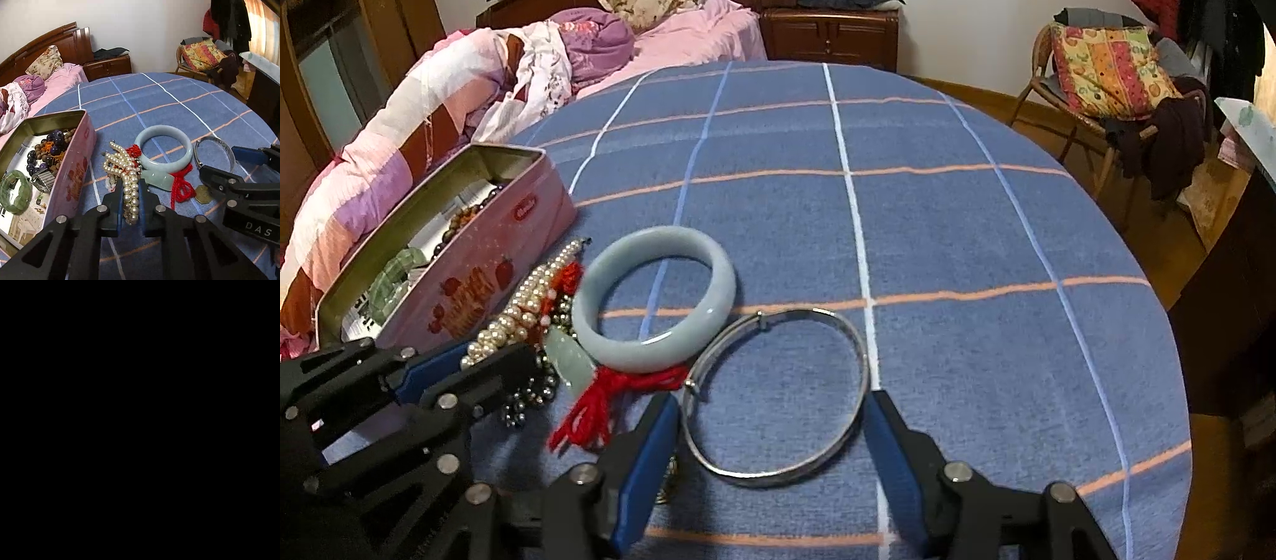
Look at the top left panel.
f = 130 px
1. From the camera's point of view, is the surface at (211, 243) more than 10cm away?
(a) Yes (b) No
b
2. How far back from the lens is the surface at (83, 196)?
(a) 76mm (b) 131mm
b
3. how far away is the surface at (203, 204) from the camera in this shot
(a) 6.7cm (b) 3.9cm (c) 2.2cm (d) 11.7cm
d
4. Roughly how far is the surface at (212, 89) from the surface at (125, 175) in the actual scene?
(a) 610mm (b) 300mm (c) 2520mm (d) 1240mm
b
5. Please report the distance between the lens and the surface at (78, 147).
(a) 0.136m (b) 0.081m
a
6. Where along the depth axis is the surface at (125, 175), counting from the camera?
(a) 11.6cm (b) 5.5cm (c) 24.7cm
a
